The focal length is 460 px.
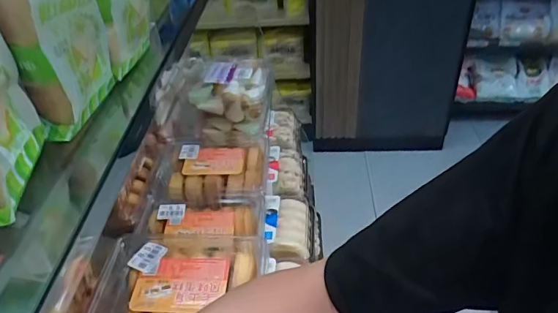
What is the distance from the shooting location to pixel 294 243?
2.724ft

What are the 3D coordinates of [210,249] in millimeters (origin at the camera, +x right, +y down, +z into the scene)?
(-81, 109, 538)

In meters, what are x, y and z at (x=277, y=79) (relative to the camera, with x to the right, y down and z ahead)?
(-0.007, -0.314, 1.862)

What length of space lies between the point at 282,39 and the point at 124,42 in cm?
166.8

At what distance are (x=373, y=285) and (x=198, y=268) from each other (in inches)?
10.08

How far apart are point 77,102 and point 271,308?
0.862 feet

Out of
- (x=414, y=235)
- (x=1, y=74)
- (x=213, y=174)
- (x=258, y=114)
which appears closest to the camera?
(x=414, y=235)

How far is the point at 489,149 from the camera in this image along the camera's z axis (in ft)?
1.000

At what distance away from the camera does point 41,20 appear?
1.220ft

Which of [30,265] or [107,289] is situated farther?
[107,289]

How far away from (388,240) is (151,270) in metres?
0.302

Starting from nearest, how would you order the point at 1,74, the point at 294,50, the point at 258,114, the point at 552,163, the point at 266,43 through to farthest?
the point at 552,163
the point at 1,74
the point at 258,114
the point at 266,43
the point at 294,50

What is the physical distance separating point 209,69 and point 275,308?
544 mm

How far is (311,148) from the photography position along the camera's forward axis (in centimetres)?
216.3

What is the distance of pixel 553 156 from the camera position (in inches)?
10.01

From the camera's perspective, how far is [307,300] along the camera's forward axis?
12.01 inches

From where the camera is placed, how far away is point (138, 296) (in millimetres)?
482

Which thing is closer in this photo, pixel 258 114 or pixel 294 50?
pixel 258 114

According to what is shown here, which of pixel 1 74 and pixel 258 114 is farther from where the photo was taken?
pixel 258 114

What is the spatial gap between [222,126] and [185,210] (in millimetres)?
190

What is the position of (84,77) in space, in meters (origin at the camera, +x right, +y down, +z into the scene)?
(-0.180, -0.074, 0.425)

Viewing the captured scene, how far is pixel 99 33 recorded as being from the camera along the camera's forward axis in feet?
1.489

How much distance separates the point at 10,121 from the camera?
1.225 feet
